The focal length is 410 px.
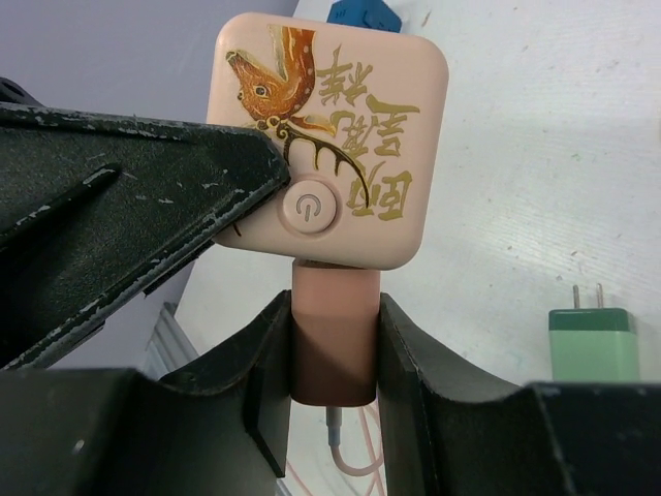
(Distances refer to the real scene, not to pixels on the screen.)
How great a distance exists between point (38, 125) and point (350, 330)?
0.081m

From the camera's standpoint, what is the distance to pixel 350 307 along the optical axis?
0.366 ft

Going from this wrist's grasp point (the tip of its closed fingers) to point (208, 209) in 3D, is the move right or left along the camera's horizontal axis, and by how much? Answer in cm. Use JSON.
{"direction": "left", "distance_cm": 2.6}

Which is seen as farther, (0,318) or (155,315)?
(155,315)

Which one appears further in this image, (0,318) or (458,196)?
(458,196)

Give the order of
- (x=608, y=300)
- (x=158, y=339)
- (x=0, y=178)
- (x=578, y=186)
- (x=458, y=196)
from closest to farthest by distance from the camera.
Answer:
(x=0, y=178) < (x=608, y=300) < (x=578, y=186) < (x=458, y=196) < (x=158, y=339)

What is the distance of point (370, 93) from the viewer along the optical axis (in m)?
0.093

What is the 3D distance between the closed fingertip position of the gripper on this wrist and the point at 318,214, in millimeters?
62

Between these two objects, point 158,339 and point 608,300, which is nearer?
point 608,300

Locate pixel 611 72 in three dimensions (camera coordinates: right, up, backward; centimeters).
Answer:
(18.9, 12.6, -27.8)

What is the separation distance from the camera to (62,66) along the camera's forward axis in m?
0.525

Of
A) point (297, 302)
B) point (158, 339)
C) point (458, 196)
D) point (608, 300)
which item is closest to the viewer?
point (297, 302)

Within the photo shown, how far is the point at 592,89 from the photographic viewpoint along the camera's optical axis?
28.5 centimetres

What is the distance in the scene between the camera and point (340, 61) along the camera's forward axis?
9.2cm

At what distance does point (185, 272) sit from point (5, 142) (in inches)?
26.06

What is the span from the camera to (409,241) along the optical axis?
0.319ft

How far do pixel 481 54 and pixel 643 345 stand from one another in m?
0.271

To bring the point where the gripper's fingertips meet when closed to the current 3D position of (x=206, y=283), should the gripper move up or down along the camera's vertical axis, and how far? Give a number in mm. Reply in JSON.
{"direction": "down", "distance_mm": 28}

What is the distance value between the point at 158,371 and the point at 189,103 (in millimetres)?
438

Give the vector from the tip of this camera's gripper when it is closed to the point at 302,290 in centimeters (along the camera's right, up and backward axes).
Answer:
(-0.9, 0.8, 3.7)

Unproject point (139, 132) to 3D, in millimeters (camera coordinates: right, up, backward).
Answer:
(-40, 25, -82)

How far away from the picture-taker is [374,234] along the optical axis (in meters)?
0.096

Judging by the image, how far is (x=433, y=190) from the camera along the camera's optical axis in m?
0.364

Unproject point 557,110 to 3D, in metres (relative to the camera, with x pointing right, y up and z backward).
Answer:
(0.163, 0.107, -0.299)

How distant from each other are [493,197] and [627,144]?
0.092m

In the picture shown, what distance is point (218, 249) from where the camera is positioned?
635 mm

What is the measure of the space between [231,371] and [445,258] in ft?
0.933
